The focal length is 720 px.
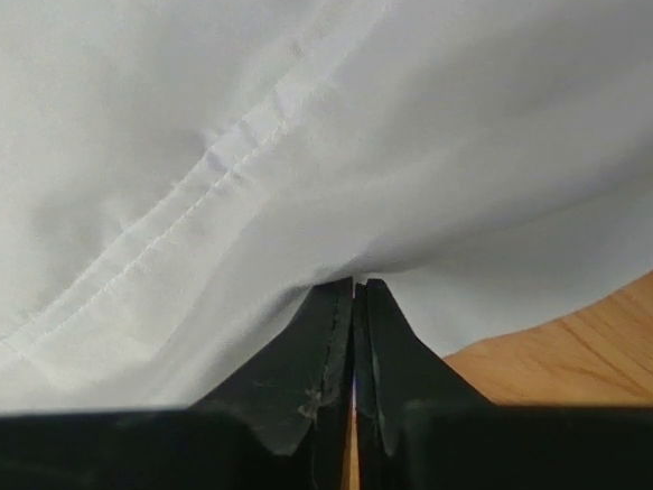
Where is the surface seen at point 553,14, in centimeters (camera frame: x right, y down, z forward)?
(3.9, -4.0, 12.1)

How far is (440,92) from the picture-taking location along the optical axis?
0.441 feet

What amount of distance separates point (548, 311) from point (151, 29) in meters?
0.113

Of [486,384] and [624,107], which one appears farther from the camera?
[486,384]

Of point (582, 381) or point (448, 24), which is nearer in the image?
point (448, 24)

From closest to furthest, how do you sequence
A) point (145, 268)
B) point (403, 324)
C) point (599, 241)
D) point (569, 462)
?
point (569, 462) < point (403, 324) < point (599, 241) < point (145, 268)

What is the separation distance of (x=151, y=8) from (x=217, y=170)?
4.0cm

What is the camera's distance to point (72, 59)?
0.168m

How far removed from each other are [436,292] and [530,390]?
5.0 centimetres

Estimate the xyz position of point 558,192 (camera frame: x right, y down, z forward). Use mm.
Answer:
(45, -10, 139)

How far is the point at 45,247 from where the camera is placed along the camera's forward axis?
213mm

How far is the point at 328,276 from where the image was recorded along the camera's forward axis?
0.506 ft

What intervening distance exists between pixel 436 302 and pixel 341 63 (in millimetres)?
65

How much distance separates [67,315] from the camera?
0.744ft

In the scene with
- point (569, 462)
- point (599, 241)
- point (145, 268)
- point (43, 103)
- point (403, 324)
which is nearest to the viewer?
point (569, 462)

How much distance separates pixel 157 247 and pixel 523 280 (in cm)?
9.5

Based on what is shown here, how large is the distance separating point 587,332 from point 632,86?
7.5cm

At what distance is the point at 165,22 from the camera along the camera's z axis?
155 millimetres

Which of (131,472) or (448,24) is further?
(448,24)

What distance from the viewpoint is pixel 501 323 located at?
0.588 feet

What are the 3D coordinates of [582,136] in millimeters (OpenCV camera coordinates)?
(48, -20, 132)

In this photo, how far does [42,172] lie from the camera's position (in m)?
0.194

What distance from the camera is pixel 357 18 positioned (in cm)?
13.7
